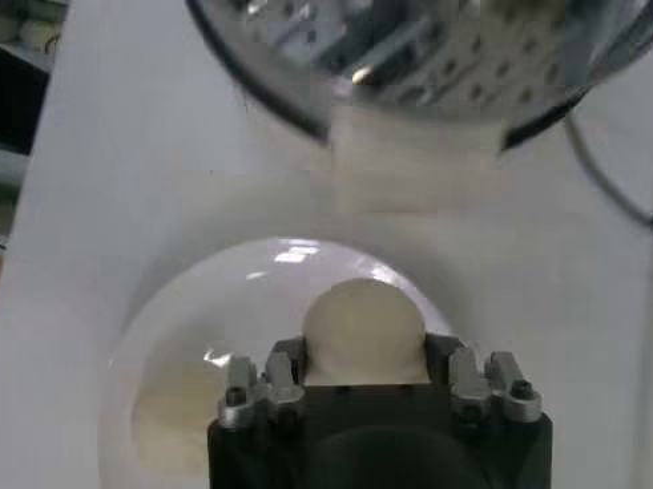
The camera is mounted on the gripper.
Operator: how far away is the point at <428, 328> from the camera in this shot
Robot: approximately 378 mm
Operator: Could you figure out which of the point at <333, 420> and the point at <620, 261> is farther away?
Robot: the point at <620, 261>
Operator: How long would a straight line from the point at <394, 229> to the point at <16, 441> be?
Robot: approximately 373 mm
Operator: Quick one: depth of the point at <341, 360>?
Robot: approximately 217 mm
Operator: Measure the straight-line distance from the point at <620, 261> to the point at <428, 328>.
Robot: approximately 208 mm
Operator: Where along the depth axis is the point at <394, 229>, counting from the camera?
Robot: approximately 409 mm
